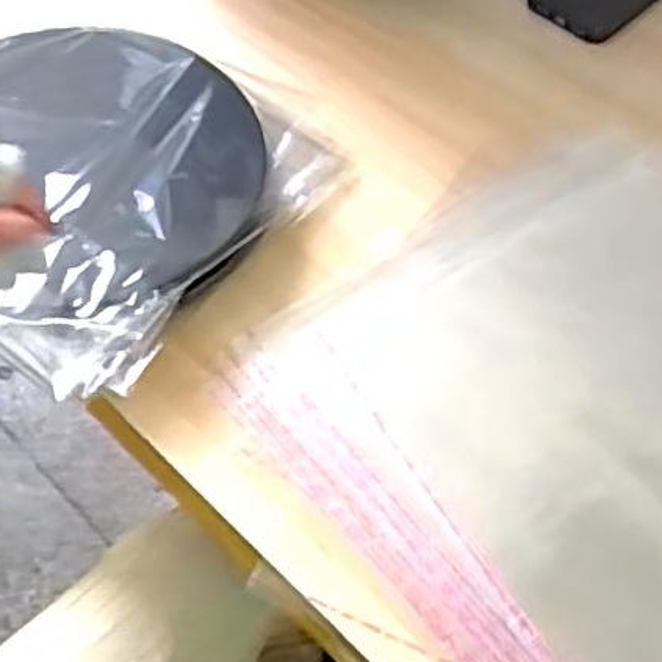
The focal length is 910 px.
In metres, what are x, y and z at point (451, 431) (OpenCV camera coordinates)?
(0.070, 0.058, 0.532)

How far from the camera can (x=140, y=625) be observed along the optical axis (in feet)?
1.813

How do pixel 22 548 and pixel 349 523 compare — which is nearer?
pixel 349 523

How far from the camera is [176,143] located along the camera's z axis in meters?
0.606

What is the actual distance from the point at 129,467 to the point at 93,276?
883 millimetres

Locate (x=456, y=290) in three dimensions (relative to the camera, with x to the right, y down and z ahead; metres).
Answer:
(0.080, -0.026, 0.580)

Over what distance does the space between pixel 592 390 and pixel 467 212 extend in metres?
0.148

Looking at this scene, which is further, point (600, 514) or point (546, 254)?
point (546, 254)

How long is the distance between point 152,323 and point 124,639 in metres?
0.188

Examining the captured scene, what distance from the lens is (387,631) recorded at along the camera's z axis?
1.547 feet

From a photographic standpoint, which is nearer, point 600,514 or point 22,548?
point 600,514

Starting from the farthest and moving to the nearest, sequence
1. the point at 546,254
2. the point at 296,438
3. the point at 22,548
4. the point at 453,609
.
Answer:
the point at 22,548, the point at 546,254, the point at 296,438, the point at 453,609

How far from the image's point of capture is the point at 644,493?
0.527 meters

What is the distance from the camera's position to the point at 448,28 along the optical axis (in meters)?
0.712

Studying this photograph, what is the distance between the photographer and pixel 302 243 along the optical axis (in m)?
0.594

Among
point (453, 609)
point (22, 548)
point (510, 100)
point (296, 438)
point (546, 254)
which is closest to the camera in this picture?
point (453, 609)

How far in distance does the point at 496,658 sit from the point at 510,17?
0.492 metres

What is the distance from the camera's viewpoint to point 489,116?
66.6cm

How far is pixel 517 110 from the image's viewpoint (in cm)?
67.2

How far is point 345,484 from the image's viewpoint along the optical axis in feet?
1.680

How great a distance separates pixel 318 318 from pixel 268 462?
0.098m

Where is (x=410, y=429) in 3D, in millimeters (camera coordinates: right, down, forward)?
(46, 57, 529)

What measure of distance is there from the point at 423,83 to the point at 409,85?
0.43 inches
